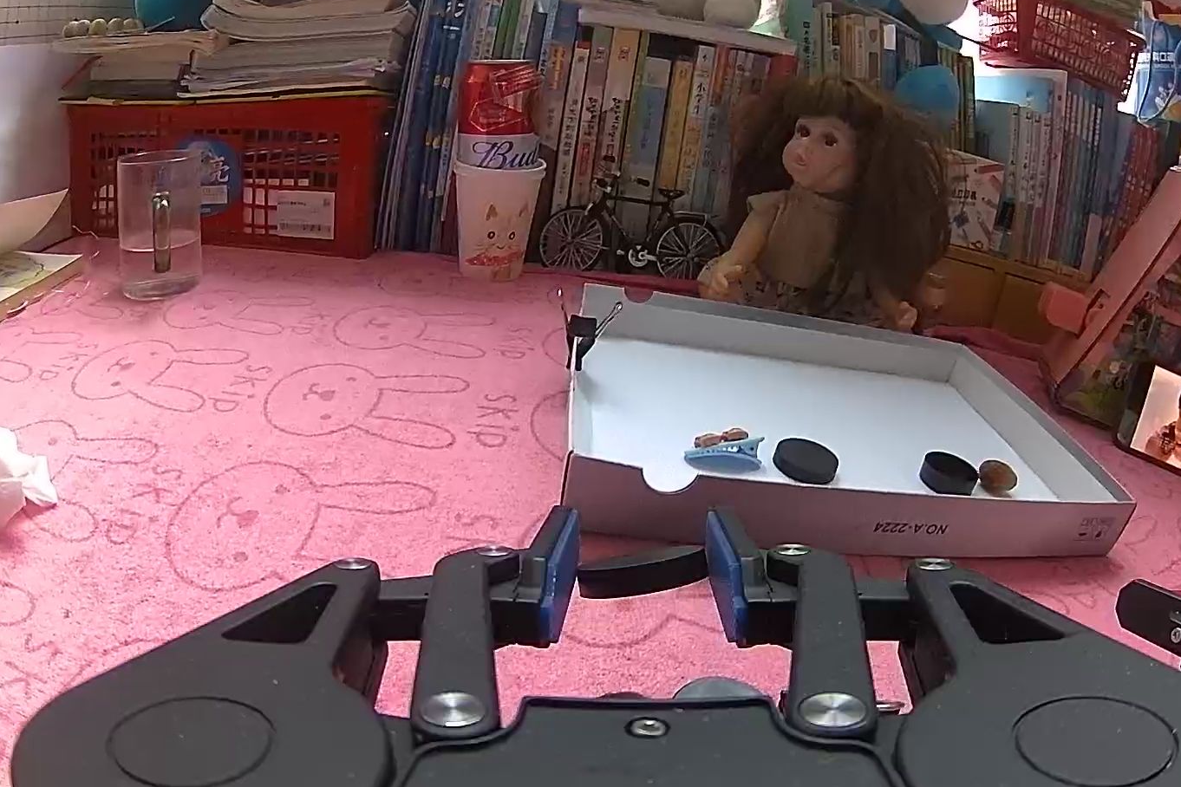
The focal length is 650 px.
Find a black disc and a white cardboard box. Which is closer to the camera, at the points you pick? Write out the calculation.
Black disc: at (803, 459), depth: about 31.7 cm
White cardboard box: at (677, 369), depth: about 41.2 cm
Comparison: 31.7 < 41.2
Answer: black disc
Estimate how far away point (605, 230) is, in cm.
57.9
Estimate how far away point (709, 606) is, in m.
0.22
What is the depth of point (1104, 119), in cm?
59.5
